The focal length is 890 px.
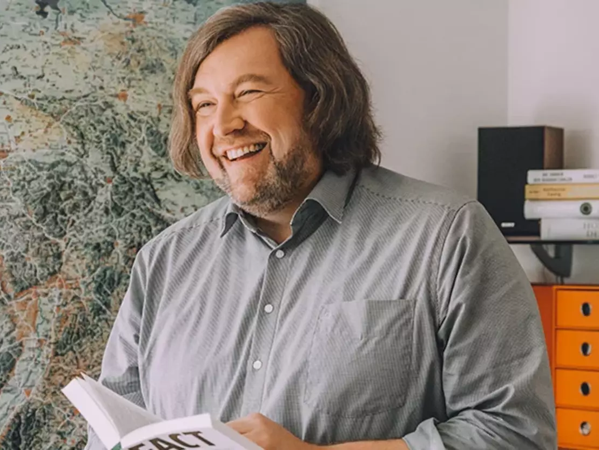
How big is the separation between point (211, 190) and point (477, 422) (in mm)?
1403

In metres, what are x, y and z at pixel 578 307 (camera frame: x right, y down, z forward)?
(0.75, 0.22, 2.39)

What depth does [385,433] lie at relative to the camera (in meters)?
1.44

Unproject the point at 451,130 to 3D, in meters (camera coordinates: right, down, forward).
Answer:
(0.50, -0.31, 2.93)

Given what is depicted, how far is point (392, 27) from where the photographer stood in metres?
2.86

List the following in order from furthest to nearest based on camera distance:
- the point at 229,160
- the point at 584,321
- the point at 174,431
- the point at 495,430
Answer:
the point at 584,321
the point at 229,160
the point at 495,430
the point at 174,431

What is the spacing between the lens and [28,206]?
2.35m

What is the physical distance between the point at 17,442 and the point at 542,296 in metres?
1.47

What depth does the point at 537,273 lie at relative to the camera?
281 cm

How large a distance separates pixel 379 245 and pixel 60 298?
1159 millimetres

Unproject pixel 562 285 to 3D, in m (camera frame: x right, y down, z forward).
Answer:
(0.71, 0.17, 2.42)

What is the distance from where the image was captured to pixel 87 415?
1.28 m

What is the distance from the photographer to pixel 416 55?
2.88 meters

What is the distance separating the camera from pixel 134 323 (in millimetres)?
1769

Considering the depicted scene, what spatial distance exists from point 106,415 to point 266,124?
0.62 meters

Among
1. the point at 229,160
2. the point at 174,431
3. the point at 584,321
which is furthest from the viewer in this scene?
the point at 584,321

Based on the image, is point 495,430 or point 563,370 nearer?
point 495,430

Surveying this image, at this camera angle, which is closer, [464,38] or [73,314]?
[73,314]

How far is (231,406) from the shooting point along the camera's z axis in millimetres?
1541

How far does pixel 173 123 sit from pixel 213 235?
32 cm

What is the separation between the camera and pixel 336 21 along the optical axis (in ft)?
9.17

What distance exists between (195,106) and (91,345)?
949 mm

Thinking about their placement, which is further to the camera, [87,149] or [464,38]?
[464,38]
